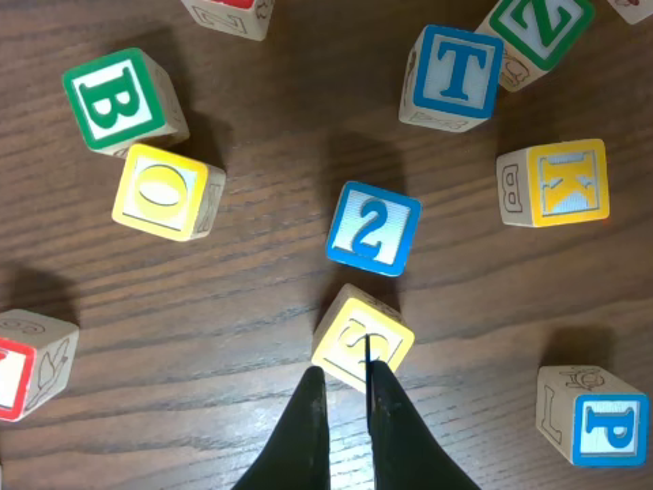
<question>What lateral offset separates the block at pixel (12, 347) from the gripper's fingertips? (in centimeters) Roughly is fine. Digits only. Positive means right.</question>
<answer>-12</answer>
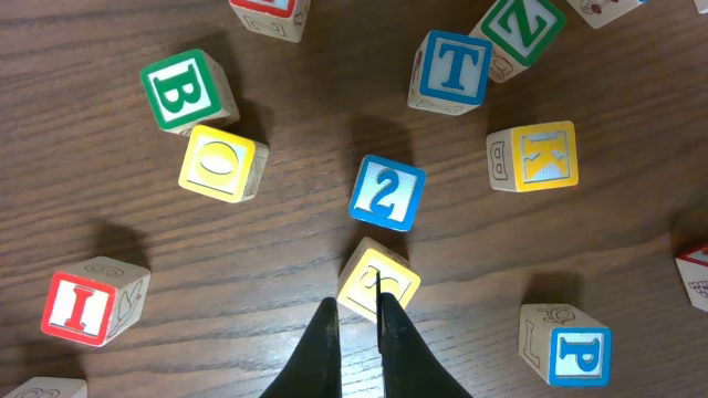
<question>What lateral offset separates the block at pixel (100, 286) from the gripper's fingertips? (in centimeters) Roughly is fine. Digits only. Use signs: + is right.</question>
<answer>-12</answer>
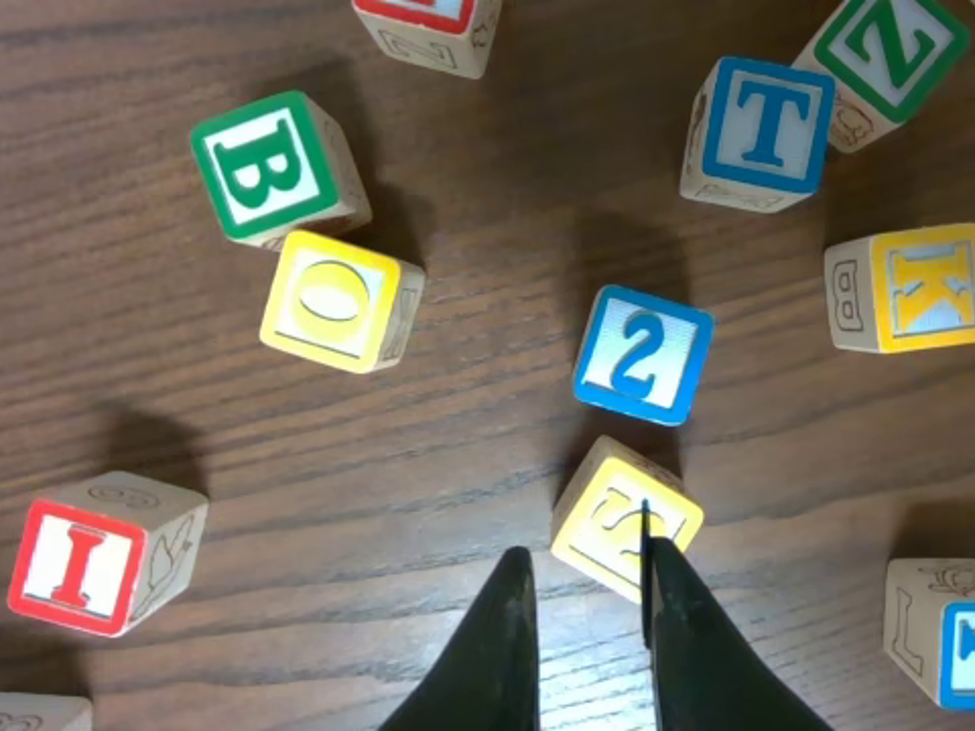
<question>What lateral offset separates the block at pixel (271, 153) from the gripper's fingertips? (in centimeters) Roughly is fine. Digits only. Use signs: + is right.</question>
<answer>-7</answer>
